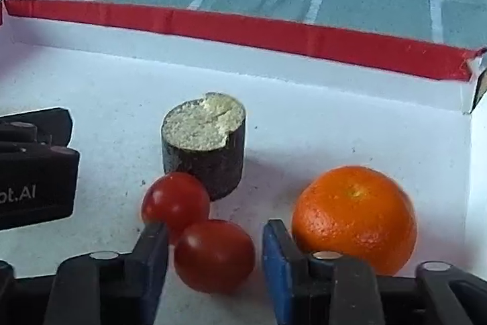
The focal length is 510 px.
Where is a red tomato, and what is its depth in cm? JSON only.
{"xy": [214, 250], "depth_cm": 16.1}
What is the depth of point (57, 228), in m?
0.201
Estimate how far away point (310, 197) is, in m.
0.170
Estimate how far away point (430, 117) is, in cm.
24.0
